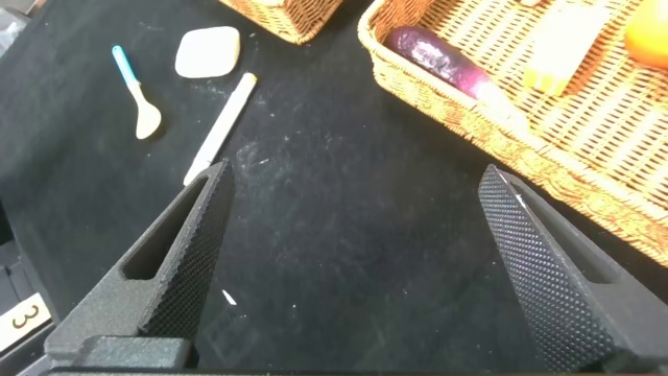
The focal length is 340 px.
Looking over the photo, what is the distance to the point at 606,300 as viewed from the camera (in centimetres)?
7.1

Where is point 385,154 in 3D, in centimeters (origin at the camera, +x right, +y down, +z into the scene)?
(5.3, -3.7, 33.6)

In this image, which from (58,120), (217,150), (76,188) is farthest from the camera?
(58,120)

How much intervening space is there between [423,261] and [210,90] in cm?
33.7

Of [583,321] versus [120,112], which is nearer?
[583,321]

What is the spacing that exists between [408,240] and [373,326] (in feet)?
0.267

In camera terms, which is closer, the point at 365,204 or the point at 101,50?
the point at 365,204

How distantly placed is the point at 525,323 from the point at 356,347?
138mm

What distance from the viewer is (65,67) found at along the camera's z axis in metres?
0.564

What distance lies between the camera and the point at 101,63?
1.745ft

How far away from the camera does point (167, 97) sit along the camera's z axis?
461mm

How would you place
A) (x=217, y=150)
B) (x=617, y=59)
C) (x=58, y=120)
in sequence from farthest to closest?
(x=58, y=120), (x=217, y=150), (x=617, y=59)

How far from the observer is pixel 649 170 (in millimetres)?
255

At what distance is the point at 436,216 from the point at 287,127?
0.622 feet

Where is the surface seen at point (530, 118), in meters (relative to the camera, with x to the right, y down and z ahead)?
(0.173, -0.063, 0.293)

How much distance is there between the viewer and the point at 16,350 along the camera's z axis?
458 millimetres

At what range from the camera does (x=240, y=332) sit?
33.7 centimetres

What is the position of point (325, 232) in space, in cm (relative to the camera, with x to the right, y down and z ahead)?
(-0.7, 4.1, 33.6)

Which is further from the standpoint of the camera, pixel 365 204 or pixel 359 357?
pixel 365 204

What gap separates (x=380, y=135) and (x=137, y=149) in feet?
1.081

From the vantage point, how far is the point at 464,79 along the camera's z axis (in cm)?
27.8

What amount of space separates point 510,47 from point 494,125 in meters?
0.124

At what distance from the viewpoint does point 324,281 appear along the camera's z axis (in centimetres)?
32.3
